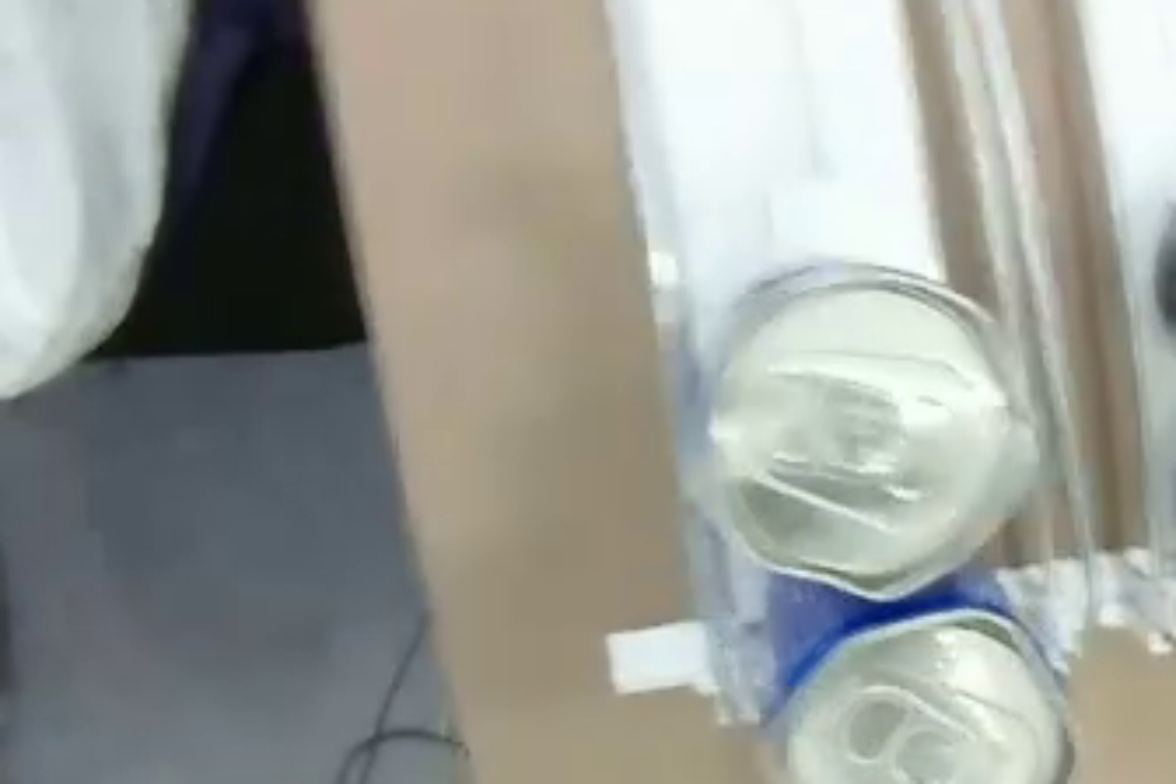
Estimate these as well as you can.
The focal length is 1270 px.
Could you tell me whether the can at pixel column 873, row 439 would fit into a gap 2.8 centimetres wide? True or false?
false
